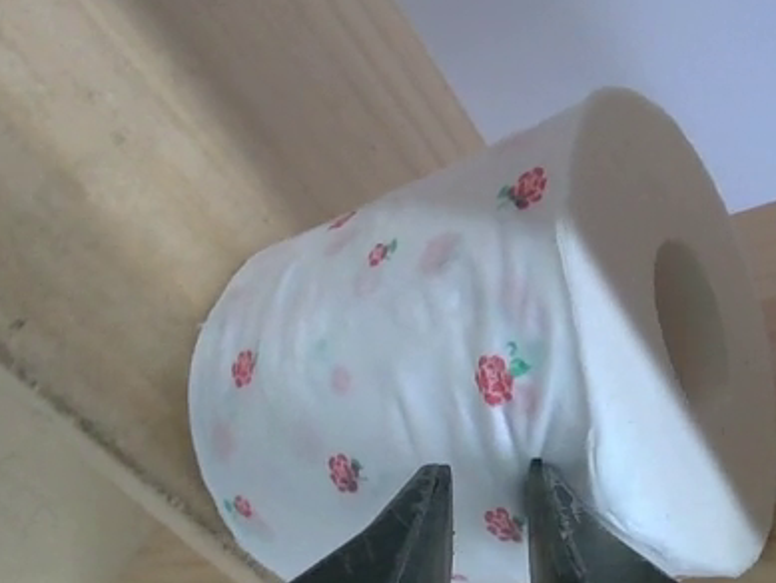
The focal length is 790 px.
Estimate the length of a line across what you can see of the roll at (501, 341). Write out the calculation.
True span ≈ 14.6 cm
Endpoints: (194, 360), (762, 326)
Span in the image = sqrt((762 - 194)^2 + (360 - 326)^2) = 569 px
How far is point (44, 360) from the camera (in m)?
0.18
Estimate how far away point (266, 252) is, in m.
0.22
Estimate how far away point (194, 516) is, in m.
0.20
